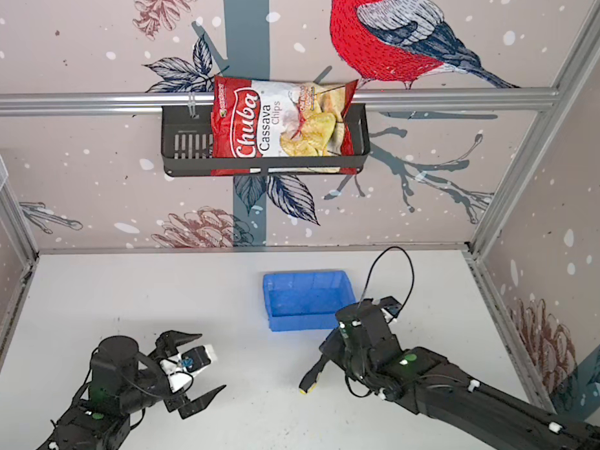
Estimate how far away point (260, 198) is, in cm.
117.1
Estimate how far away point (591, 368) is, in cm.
88.6
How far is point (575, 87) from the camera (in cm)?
91.1
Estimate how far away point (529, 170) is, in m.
1.05
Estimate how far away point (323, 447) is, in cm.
89.7
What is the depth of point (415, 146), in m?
1.06
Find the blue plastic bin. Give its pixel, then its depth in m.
(295, 302), 1.106 m
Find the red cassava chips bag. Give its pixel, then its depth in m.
(253, 117), 0.892 m
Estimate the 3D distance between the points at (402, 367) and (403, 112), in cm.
62.4
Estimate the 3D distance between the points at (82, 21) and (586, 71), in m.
0.94
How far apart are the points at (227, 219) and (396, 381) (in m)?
0.70
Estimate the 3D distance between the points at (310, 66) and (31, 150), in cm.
63.0
